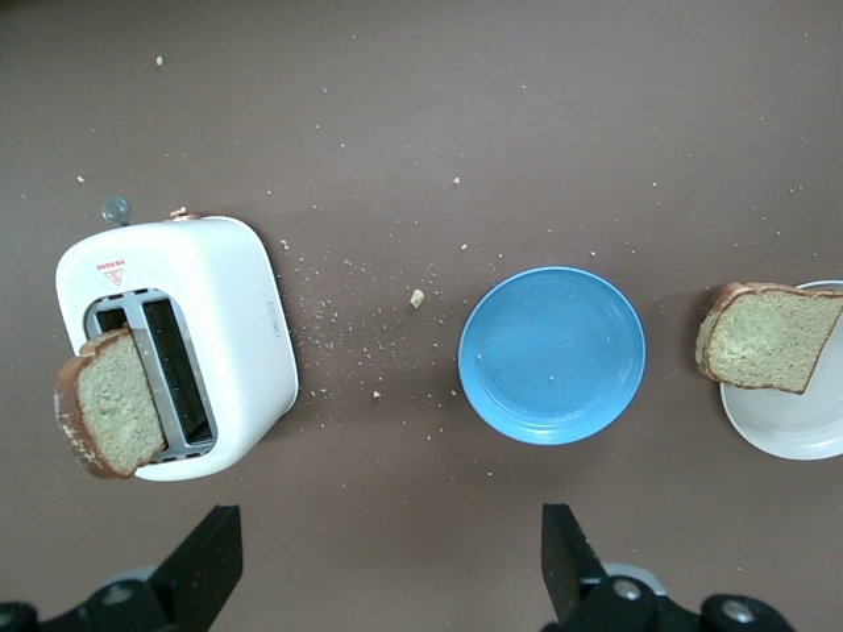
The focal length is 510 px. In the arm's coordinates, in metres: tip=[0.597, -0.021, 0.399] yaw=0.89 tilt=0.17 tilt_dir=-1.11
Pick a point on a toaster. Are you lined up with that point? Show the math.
Toaster: pixel (189, 279)
Spot straight below the gripper: (442, 289)
Error right in the image ≈ -0.196 m
Error up in the image ≈ 0.038 m
Image right, in the arm's axes = (cos(yaw), sin(yaw)) = (cos(0.89), sin(0.89)) = (0.629, 0.777)
Image up, in the arm's axes = (-sin(yaw), cos(yaw)) = (-0.777, 0.629)
Move = error right * image right + error up * image up = -0.196 * (0.629, 0.777) + 0.038 * (-0.777, 0.629) = (-0.153, -0.128) m
Goal = tip + move = (0.597, -0.021) + (-0.153, -0.128) = (0.444, -0.149) m
Length of the move = sqrt((-0.153)^2 + (-0.128)^2) = 0.199 m
Lined up (within 0.02 m)? 0.199 >= 0.02, so no
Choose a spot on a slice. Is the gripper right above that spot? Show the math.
Slice: pixel (107, 415)
Spot straight below the gripper: (442, 289)
Error right in the image ≈ -0.244 m
Error up in the image ≈ -0.055 m
Image right, in the arm's axes = (cos(yaw), sin(yaw)) = (cos(0.89), sin(0.89)) = (0.629, 0.777)
Image up, in the arm's axes = (-sin(yaw), cos(yaw)) = (-0.777, 0.629)
Move = error right * image right + error up * image up = -0.244 * (0.629, 0.777) + (-0.055) * (-0.777, 0.629) = (-0.111, -0.224) m
Goal = tip + move = (0.597, -0.021) + (-0.111, -0.224) = (0.486, -0.245) m
Length of the move = sqrt((-0.111)^2 + (-0.224)^2) = 0.250 m
Lined up (within 0.02 m)? 0.250 >= 0.02, so no
